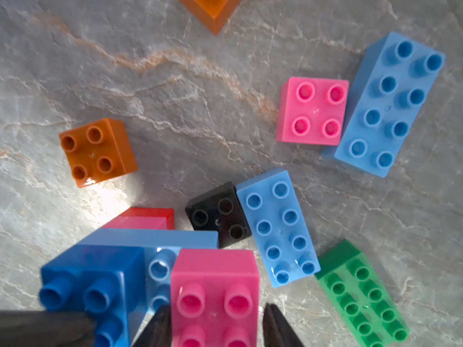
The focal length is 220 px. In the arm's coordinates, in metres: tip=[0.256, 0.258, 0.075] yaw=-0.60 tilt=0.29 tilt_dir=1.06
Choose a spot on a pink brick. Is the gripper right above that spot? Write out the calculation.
Pink brick: at (215, 281)
Where the gripper would land: (217, 319)
Gap right in the image ≈ -0.001 m
Gap up in the image ≈ 0.025 m
Image right, in the arm's axes = (cos(yaw), sin(yaw)) = (cos(-0.60), sin(-0.60)) = (0.825, -0.565)
Image up, in the arm's axes = (-sin(yaw), cos(yaw)) = (0.565, 0.825)
Move = gap right * image right + gap up * image up = -0.001 * (0.825, -0.565) + 0.025 * (0.565, 0.825) = (0.013, 0.021) m
Target = tip + move = (0.256, 0.258) + (0.013, 0.021) = (0.269, 0.279) m
Distance to move = sqrt(0.013^2 + 0.021^2) = 0.025 m
Lined up (within 0.02 m)? 0.025 >= 0.02, so no
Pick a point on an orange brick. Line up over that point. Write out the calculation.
Orange brick: at (96, 145)
Where the gripper would land: (217, 319)
Gap right in the image ≈ -0.072 m
Gap up in the image ≈ 0.070 m
Image right, in the arm's axes = (cos(yaw), sin(yaw)) = (cos(-0.60), sin(-0.60)) = (0.825, -0.565)
Image up, in the arm's axes = (-sin(yaw), cos(yaw)) = (0.565, 0.825)
Move = gap right * image right + gap up * image up = -0.072 * (0.825, -0.565) + 0.070 * (0.565, 0.825) = (-0.020, 0.098) m
Target = tip + move = (0.256, 0.258) + (-0.020, 0.098) = (0.236, 0.356) m
Distance to move = sqrt((-0.020)^2 + 0.098^2) = 0.100 m
Lined up before moving (within 0.02 m)? 0.100 >= 0.02, so no
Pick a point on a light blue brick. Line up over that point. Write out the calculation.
Light blue brick: at (400, 66)
Where the gripper would land: (217, 319)
Gap right in the image ≈ 0.093 m
Gap up in the image ≈ 0.107 m
Image right, in the arm's axes = (cos(yaw), sin(yaw)) = (cos(-0.60), sin(-0.60)) = (0.825, -0.565)
Image up, in the arm's axes = (-sin(yaw), cos(yaw)) = (0.565, 0.825)
Move = gap right * image right + gap up * image up = 0.093 * (0.825, -0.565) + 0.107 * (0.565, 0.825) = (0.137, 0.036) m
Target = tip + move = (0.256, 0.258) + (0.137, 0.036) = (0.393, 0.294) m
Distance to move = sqrt(0.137^2 + 0.036^2) = 0.142 m
Lined up before moving (within 0.02 m)? 0.142 >= 0.02, so no
